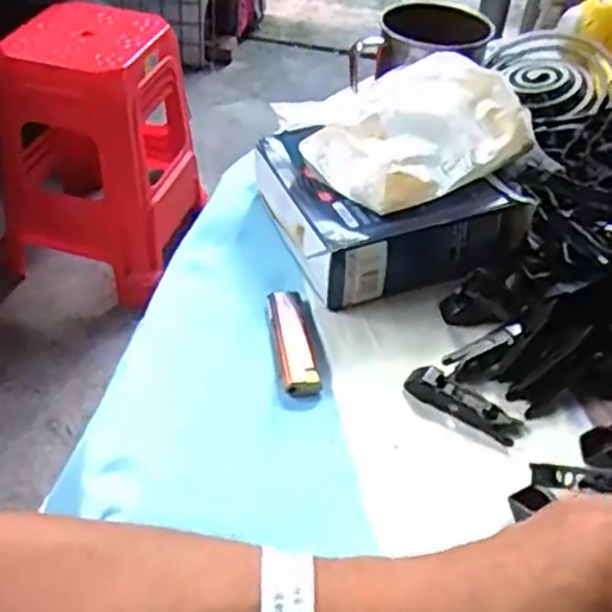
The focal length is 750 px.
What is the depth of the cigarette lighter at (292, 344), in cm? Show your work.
Opposite edges: (279, 291), (304, 397)
Real size: about 6.7 cm
Size in the image = sqrt((304 - 279)^2 + (397 - 291)^2) = 109 px
Depth = focal length * real size / size in the image = 750 * 6.7 / 109 = 46.1 cm
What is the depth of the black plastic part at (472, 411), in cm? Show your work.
Opposite edges: (410, 373), (515, 440)
Real size: about 7.1 cm
Size in the image = sqrt((515 - 410)^2 + (440 - 373)^2) = 125 px
Depth = focal length * real size / size in the image = 750 * 7.1 / 125 = 42.6 cm
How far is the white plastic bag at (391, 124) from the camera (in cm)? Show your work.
Opposite edges: (310, 169), (518, 97)
Real size: about 14.9 cm
Size in the image = sqrt((518 - 310)^2 + (169 - 97)^2) = 220 px
Depth = focal length * real size / size in the image = 750 * 14.9 / 220 = 50.8 cm
